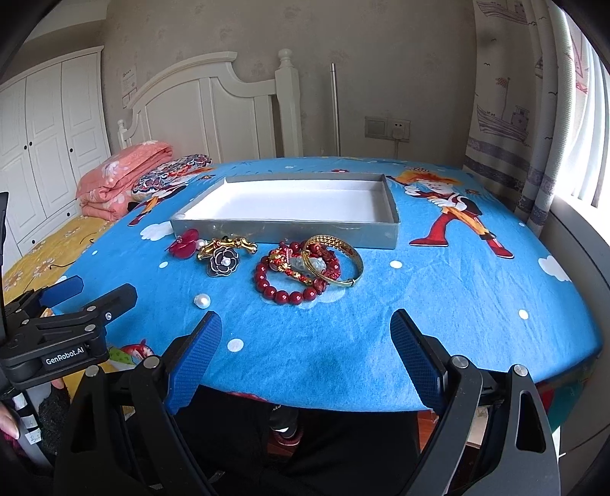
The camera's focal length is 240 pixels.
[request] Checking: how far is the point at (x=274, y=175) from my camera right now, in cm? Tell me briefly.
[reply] From the lens, the point at (x=274, y=175) is about 40.3 centimetres away.
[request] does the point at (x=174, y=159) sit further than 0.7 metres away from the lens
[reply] Yes.
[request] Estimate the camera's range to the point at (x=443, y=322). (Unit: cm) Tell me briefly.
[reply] The camera sees the point at (x=443, y=322) at a depth of 16.4 centimetres.
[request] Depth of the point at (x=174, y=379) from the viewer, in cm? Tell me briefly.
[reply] The point at (x=174, y=379) sits 6.2 centimetres from the camera.
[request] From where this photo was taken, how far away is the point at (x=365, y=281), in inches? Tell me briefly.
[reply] Along the camera's viewing axis, the point at (x=365, y=281) is 8.4 inches out.
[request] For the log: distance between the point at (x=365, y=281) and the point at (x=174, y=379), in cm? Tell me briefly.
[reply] The estimated distance from the point at (x=174, y=379) to the point at (x=365, y=281) is 18.2 centimetres.
